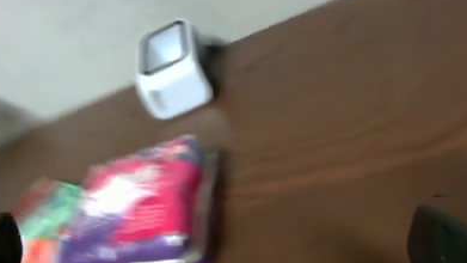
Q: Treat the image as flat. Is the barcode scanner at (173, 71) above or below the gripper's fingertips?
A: above
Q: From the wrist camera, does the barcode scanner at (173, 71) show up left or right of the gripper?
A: left
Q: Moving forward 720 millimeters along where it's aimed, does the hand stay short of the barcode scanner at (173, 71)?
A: no
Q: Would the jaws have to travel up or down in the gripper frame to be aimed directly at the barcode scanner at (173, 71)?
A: down
